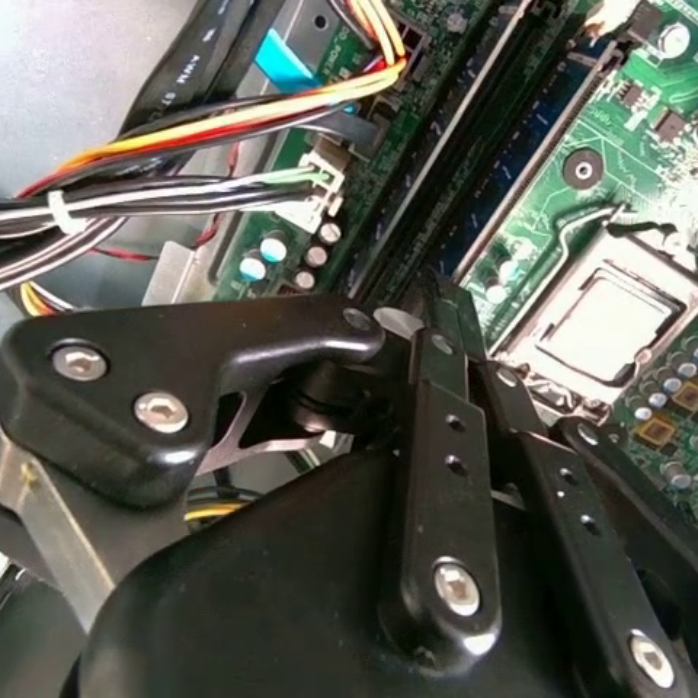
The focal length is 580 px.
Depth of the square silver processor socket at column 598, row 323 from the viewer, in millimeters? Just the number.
189
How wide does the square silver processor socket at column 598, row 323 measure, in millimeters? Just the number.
56
